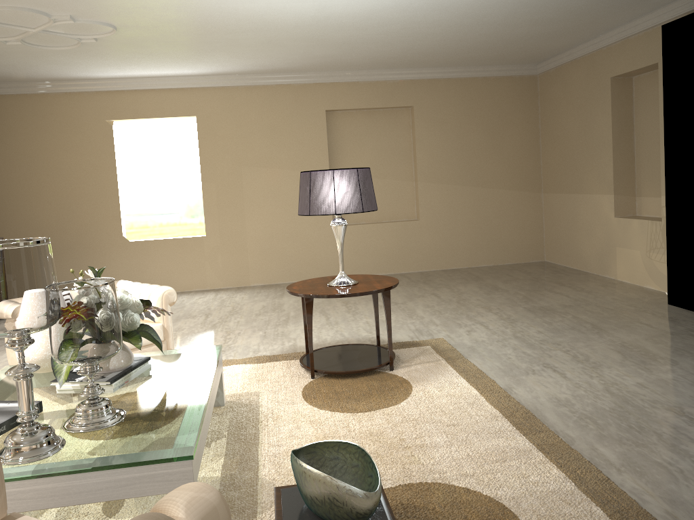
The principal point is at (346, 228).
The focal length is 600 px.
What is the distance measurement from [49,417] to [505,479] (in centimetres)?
620

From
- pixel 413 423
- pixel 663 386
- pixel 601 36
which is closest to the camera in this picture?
pixel 413 423

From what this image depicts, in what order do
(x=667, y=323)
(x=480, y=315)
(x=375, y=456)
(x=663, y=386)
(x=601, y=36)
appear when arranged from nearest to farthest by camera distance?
(x=375, y=456) < (x=663, y=386) < (x=667, y=323) < (x=480, y=315) < (x=601, y=36)

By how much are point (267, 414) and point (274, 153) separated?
4271mm

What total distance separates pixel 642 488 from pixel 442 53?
4.92 meters

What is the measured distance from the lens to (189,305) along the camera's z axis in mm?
5928

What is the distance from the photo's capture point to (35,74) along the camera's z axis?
5.97 m

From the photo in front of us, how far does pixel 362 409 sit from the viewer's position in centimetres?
290

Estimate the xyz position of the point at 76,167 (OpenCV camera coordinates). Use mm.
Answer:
(-2934, -654, 6503)

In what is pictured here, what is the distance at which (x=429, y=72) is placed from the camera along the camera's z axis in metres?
6.94

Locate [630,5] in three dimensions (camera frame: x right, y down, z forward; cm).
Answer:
(225, -176, 476)

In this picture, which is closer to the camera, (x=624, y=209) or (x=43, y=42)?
(x=43, y=42)

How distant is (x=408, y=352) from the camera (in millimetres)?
3781

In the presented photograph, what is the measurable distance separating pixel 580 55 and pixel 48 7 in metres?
4.87

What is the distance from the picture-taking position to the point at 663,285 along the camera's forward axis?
516 centimetres

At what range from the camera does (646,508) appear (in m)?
1.94

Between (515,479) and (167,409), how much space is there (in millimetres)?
5079

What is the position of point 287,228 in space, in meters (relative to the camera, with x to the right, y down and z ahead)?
(-0.68, 0.01, 6.86)

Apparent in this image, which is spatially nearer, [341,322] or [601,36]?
[341,322]

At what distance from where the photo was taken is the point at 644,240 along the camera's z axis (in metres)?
5.37

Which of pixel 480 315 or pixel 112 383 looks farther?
pixel 480 315

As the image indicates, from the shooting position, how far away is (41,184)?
647 centimetres

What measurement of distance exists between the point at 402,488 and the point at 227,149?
203 inches
